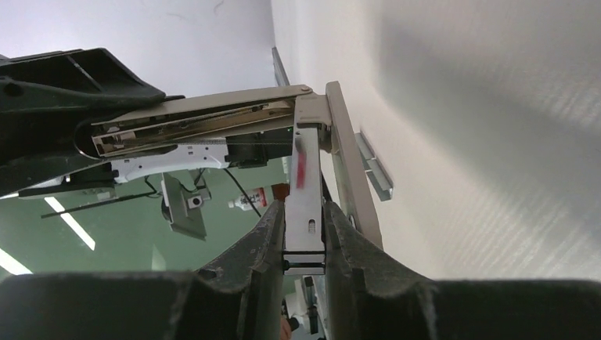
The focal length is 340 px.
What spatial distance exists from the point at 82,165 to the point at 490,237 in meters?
0.243

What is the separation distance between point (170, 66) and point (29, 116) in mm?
680

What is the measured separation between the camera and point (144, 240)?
173.4 cm

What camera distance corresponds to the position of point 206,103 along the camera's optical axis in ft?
0.690

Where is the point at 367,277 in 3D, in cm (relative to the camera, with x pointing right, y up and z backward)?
(1.4, -2.2, -7.0)

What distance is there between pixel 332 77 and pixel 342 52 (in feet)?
0.164

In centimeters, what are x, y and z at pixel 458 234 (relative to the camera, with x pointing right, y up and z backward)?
(7.9, -3.2, -16.6)

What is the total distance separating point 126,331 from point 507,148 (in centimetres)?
13.1

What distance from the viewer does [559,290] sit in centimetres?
3.2

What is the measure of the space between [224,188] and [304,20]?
0.919m

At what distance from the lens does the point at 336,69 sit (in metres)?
0.321

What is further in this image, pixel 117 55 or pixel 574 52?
pixel 117 55

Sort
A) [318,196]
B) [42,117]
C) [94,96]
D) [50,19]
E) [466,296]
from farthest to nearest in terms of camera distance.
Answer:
1. [50,19]
2. [42,117]
3. [94,96]
4. [318,196]
5. [466,296]

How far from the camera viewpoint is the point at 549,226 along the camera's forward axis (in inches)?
4.28

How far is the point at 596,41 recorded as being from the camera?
0.272 ft

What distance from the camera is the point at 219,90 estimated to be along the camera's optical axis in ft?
3.019

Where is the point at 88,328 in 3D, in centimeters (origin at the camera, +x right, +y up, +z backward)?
(-1.9, -1.4, -3.1)

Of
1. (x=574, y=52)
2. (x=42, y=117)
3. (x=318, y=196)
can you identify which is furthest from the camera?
(x=42, y=117)

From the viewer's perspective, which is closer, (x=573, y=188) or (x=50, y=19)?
(x=573, y=188)

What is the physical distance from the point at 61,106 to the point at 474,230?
9.33 inches

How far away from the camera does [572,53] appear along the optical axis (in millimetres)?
90

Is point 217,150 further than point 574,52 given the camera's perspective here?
Yes

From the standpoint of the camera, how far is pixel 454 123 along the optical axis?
0.151 m
